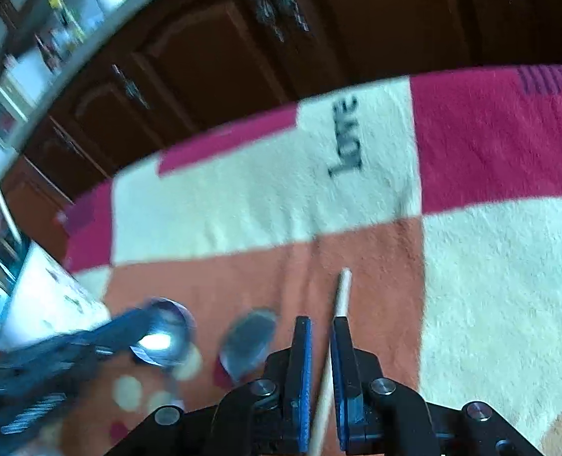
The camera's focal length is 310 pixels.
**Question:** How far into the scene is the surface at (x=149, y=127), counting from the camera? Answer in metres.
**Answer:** around 0.779m

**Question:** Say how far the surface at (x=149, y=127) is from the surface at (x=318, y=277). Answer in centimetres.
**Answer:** around 77.4cm

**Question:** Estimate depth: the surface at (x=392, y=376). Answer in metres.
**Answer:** around 0.136m

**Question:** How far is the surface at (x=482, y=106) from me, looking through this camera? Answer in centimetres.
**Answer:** around 15.5cm

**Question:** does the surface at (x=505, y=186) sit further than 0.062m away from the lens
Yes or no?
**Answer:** yes

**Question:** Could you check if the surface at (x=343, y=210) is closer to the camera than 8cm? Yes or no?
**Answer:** no

